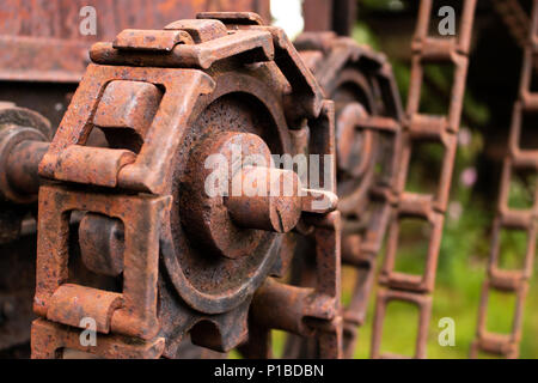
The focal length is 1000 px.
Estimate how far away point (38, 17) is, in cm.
62.3
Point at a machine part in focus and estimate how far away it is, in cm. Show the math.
Position in the image: (171, 202)
Edges: (128, 356), (250, 13)
Span in pixels = √((250 − 128)² + (356 − 13)²) = 364 px
Real span ≈ 17.8 cm
Distance = focal length × real span ÷ span in pixels = 1000 × 17.8 ÷ 364 = 48.9 cm
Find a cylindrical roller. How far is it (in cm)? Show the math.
Position in the image: (266, 199)
Edges: (227, 198), (300, 202)
Span in pixels = √((300 − 227)² + (202 − 198)²) = 73 px
Real span ≈ 3.6 cm
Distance = focal length × real span ÷ span in pixels = 1000 × 3.6 ÷ 73 = 49.3 cm
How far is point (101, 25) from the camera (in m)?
0.664
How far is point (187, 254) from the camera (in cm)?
51.9
